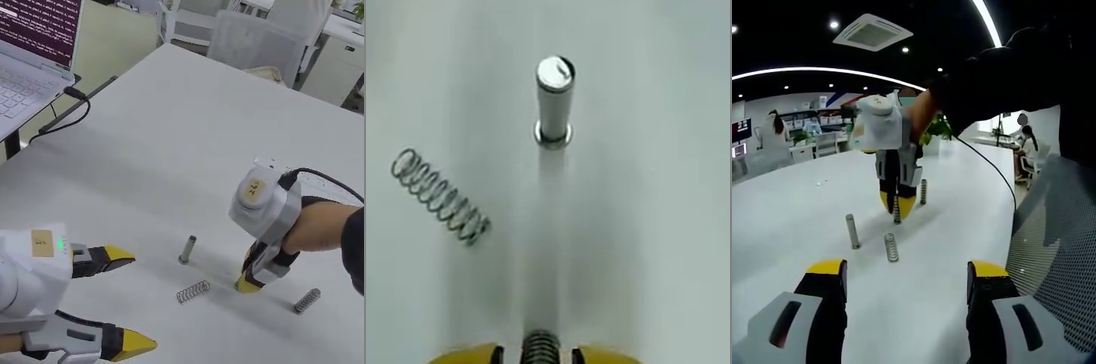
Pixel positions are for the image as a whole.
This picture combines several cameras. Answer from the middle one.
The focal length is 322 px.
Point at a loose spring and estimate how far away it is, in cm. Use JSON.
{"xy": [439, 194], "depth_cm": 14.7}
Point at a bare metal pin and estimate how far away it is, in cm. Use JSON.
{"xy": [553, 100], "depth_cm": 9.8}
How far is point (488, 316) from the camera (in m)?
0.141
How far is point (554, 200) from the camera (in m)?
0.144
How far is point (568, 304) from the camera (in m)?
0.140
